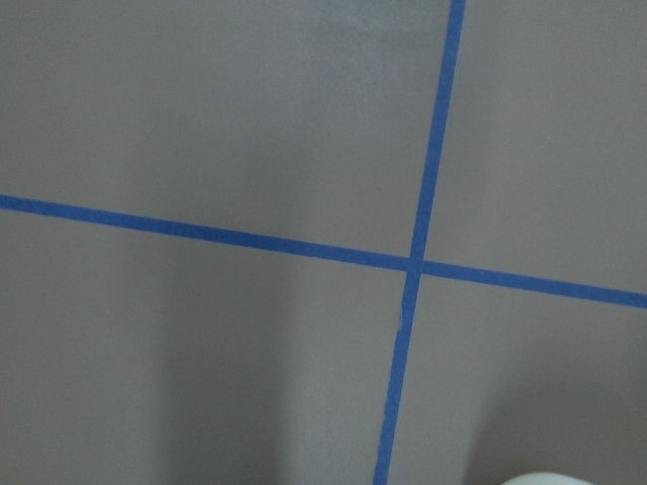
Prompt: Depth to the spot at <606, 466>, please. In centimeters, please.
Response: around 32.8 centimeters

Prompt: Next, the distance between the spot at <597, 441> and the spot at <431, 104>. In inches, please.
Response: around 10.5 inches

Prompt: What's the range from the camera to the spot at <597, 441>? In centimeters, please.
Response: around 32.9 centimeters

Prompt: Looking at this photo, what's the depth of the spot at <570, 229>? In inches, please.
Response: around 13.1 inches

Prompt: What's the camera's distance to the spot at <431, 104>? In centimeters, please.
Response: around 33.5 centimeters

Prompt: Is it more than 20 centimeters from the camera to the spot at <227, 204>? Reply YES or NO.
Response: YES

